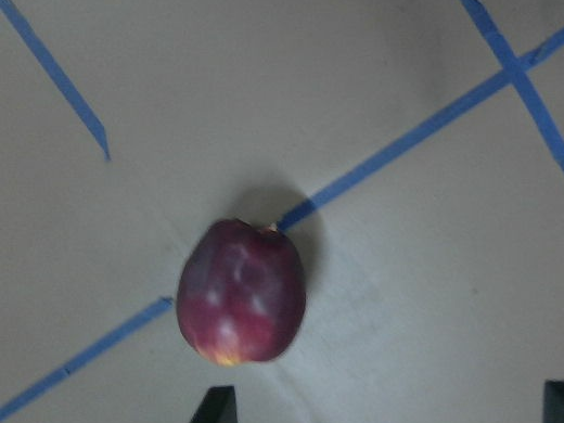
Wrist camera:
[request] Is the apple more than 20 cm wide, edge to edge?
a) Yes b) No
[reply] b
